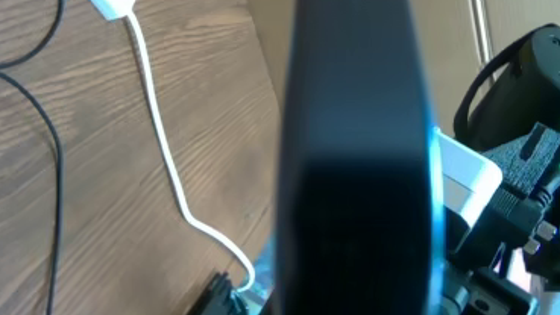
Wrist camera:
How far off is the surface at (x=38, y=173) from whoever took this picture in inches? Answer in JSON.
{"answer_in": 20.5}
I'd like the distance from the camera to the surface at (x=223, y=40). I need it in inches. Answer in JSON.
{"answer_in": 35.3}
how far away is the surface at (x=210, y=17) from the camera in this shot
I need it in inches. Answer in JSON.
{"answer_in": 33.9}
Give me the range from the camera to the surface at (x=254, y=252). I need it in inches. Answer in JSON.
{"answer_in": 35.5}
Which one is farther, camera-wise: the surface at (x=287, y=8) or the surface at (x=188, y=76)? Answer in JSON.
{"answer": "surface at (x=287, y=8)"}
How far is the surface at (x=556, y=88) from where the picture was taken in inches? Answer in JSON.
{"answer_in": 8.2}
